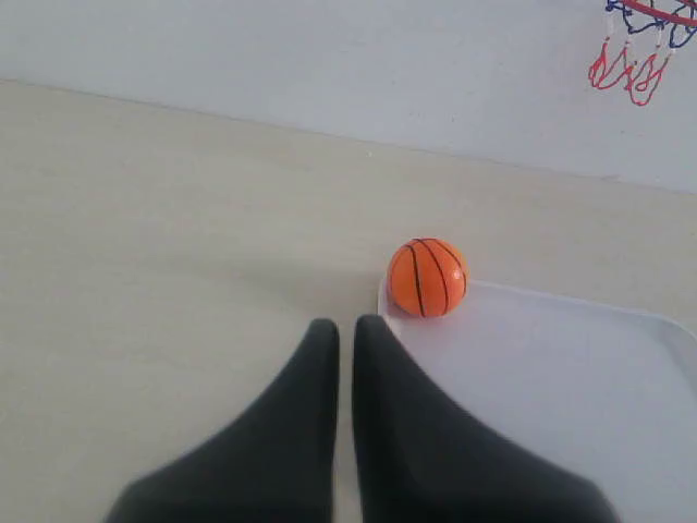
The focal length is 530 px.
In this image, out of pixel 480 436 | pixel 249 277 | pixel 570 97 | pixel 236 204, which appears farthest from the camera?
pixel 570 97

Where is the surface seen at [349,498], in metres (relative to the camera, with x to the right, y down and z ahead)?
(0.001, 0.139, 0.287)

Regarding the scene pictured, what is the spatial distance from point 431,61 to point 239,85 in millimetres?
227

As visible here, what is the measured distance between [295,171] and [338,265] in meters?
0.165

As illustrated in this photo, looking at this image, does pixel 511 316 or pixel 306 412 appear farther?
pixel 511 316

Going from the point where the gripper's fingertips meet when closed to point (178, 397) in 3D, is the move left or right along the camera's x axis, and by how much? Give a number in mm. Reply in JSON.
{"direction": "left", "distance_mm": 101}

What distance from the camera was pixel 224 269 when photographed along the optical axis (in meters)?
0.423

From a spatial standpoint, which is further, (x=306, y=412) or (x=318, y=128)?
(x=318, y=128)

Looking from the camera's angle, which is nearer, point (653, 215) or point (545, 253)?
point (545, 253)

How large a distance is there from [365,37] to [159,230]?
1.044 feet

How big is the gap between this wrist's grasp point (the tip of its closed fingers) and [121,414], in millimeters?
235

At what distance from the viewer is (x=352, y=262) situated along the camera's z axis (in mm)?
458

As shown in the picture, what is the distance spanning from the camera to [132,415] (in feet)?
1.000

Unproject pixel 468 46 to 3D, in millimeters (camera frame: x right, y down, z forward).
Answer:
(137, -213, 603)

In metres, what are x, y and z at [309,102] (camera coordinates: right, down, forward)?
(-0.044, -0.162, 0.646)

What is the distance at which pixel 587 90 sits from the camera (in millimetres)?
625

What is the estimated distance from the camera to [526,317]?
1.419 ft

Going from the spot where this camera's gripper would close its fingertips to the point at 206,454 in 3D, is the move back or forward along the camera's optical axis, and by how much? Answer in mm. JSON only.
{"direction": "back", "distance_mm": 55}

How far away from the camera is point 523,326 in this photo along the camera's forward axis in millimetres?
423

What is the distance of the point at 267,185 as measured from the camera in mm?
543

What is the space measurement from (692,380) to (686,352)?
0.029 meters

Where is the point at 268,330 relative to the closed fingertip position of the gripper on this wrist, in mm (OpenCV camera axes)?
(-56, 34, 257)

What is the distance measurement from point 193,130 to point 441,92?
11.55 inches

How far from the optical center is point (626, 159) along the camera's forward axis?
2.202ft

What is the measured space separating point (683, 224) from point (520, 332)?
337 millimetres

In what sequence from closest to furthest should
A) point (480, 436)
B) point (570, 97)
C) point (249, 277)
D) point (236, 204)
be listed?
point (480, 436)
point (249, 277)
point (236, 204)
point (570, 97)

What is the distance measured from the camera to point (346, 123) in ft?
2.167
